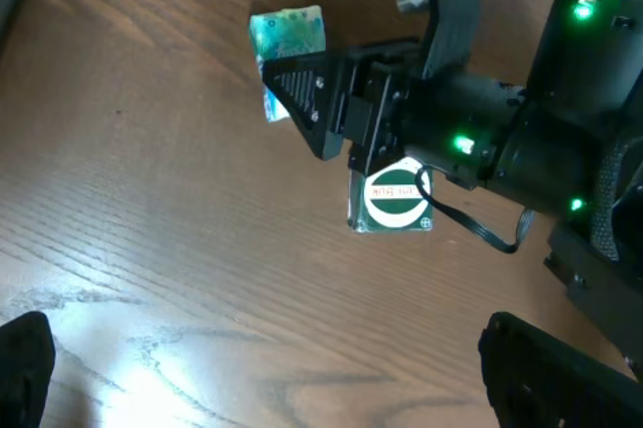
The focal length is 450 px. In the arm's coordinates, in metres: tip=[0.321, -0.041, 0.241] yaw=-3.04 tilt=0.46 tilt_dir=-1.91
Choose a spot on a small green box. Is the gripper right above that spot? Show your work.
Small green box: pixel (389, 208)
Spot straight below the gripper: (192, 212)
Offset right in the image ≈ 0.148 m
Offset up in the image ≈ 0.005 m
Image right, in the arm's axes = (cos(yaw), sin(yaw)) = (cos(-3.04), sin(-3.04)) = (-0.995, -0.101)
Image up, in the arm's axes = (-sin(yaw), cos(yaw)) = (0.101, -0.995)
Move = offset right × image right + offset up × image up = 0.148 × (-0.995, -0.101) + 0.005 × (0.101, -0.995) = (-0.147, -0.020) m
Goal = tip + move = (0.321, -0.041) + (-0.147, -0.020) = (0.174, -0.061) m
Length of the move = √((-0.147)² + (-0.020)²) = 0.148 m
Lined up (within 0.02 m)? 0.148 ≥ 0.02, so no
